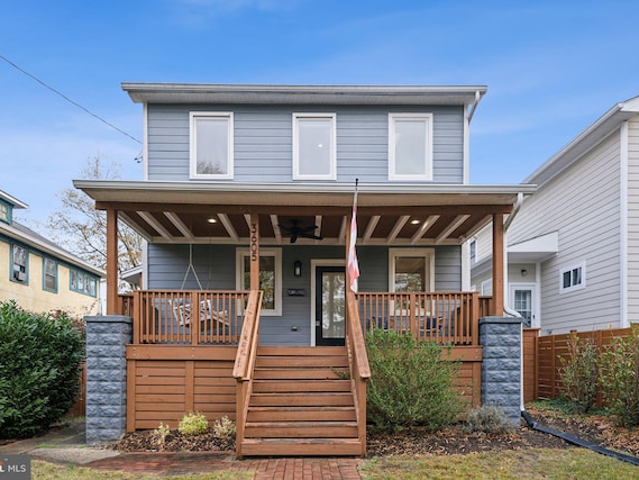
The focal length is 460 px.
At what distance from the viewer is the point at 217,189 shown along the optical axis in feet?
22.4

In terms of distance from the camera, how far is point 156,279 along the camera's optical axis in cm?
984

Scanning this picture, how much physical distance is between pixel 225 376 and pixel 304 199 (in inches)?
118

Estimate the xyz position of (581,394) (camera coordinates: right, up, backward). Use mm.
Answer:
(4280, -2518, -7633)

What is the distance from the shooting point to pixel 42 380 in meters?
7.18

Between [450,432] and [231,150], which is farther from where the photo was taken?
[231,150]

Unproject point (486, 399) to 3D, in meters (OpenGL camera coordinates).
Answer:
(2.53, -2.41, -7.04)

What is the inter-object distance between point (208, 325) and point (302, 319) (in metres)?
2.36

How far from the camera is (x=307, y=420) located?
242 inches

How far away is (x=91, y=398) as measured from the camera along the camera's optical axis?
267 inches

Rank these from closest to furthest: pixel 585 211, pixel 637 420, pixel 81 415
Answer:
pixel 637 420 → pixel 81 415 → pixel 585 211

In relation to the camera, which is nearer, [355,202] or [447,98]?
[355,202]

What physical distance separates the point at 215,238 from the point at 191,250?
0.57 metres

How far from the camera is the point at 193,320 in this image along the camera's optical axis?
285 inches

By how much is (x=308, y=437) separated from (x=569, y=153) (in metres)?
10.1

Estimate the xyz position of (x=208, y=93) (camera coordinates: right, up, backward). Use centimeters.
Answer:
(-232, 304, -957)

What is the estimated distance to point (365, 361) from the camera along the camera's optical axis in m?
5.85

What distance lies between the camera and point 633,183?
10056 millimetres

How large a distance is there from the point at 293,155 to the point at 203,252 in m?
2.85

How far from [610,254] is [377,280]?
17.1 ft

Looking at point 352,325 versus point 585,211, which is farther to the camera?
point 585,211

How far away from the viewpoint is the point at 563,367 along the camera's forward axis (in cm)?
848

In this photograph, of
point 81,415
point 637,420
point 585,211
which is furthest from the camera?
point 585,211
